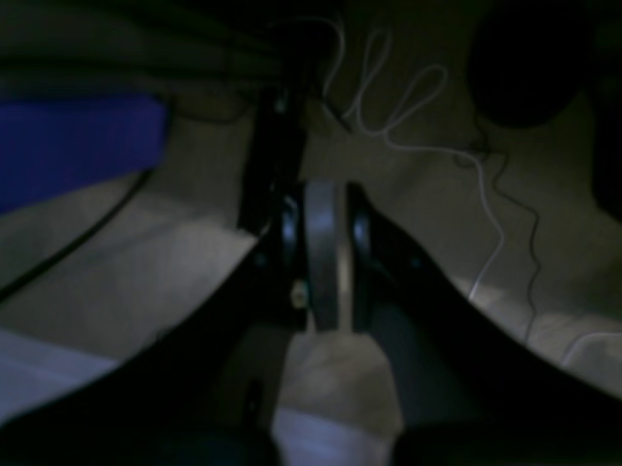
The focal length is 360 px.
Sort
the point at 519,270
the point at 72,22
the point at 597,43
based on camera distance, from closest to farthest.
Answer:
the point at 72,22 < the point at 597,43 < the point at 519,270

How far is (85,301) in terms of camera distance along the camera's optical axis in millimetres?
1120

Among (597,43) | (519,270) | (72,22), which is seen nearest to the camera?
(72,22)

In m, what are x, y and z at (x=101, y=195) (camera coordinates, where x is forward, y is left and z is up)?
(0.964, 0.537, 0.096)

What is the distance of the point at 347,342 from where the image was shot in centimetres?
105.7

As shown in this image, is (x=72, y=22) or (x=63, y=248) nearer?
(x=72, y=22)

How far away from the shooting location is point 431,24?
2.306 feet

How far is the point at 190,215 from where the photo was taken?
0.949 m

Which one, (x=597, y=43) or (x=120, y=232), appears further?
(x=120, y=232)

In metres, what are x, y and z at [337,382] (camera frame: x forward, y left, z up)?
(1.127, -0.089, -0.478)

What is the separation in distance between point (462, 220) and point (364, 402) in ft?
2.246

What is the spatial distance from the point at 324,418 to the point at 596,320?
2.877 ft

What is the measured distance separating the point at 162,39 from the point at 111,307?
1.056 m

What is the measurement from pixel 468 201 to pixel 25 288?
1.287 m

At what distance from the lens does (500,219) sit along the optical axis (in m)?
0.835

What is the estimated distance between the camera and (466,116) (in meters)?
0.762

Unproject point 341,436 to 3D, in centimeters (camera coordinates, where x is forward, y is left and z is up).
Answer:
(120.9, -10.7, -69.9)

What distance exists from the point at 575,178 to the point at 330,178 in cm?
57.0

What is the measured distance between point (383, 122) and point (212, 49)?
1.748ft

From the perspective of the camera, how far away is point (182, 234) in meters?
0.977

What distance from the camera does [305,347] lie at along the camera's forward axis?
3.568ft

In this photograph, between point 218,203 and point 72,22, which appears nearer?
point 72,22

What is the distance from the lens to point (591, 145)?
741mm
